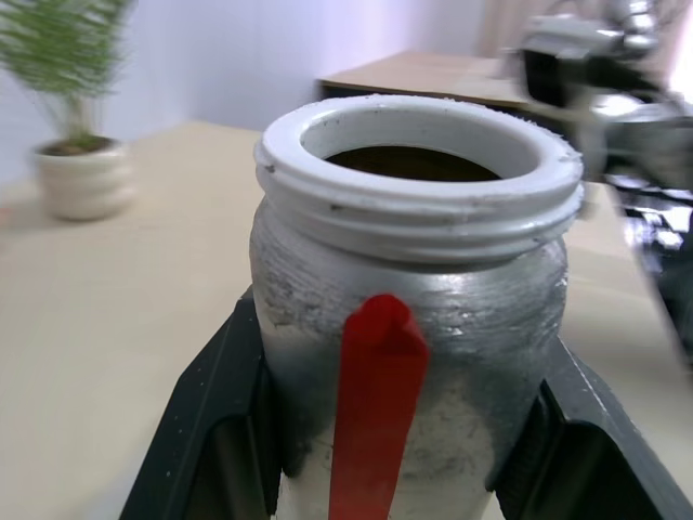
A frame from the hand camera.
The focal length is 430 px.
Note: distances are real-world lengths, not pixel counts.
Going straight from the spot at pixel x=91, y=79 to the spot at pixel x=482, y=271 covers 53 centimetres.
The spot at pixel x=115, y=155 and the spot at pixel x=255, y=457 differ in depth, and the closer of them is the spot at pixel x=255, y=457.
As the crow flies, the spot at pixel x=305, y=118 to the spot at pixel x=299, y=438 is 5 centimetres.
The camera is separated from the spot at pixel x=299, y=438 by 6 centimetres.
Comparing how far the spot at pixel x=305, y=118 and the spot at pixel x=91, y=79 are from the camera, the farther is the spot at pixel x=91, y=79.
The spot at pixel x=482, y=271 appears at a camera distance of 5 centimetres.
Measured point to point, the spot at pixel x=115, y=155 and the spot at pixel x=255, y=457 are 54 centimetres apart.
